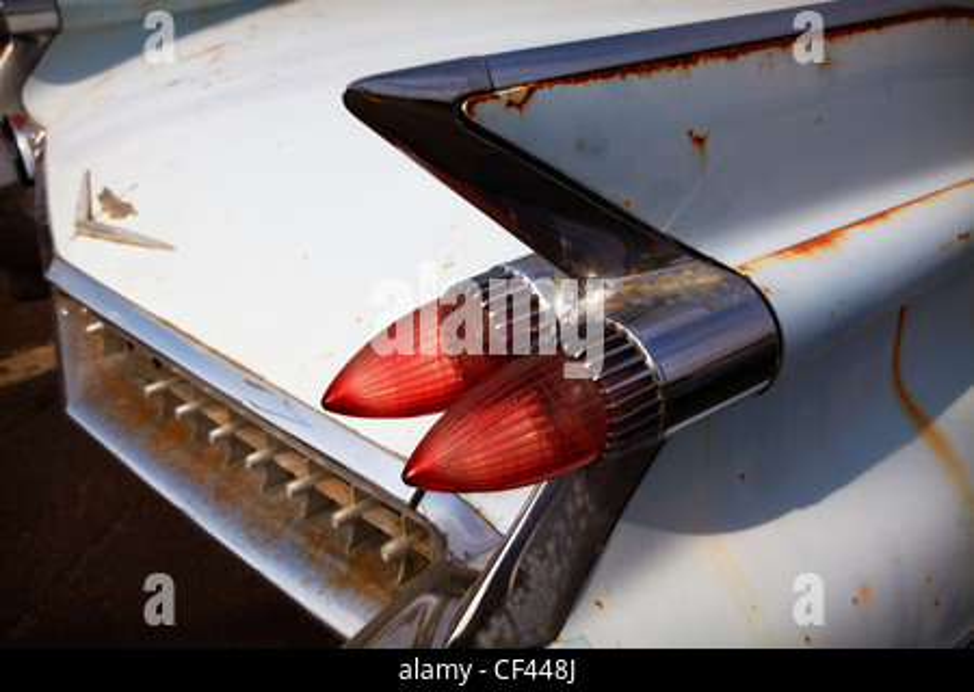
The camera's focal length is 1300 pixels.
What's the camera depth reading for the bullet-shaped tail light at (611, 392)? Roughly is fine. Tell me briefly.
I'd estimate 81cm.

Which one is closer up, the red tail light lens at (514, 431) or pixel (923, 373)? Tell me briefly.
The red tail light lens at (514, 431) is closer to the camera.

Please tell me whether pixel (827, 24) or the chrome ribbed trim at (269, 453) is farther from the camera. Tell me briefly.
My answer is the chrome ribbed trim at (269, 453).

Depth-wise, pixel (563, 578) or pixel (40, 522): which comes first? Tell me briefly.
Pixel (563, 578), it seems.

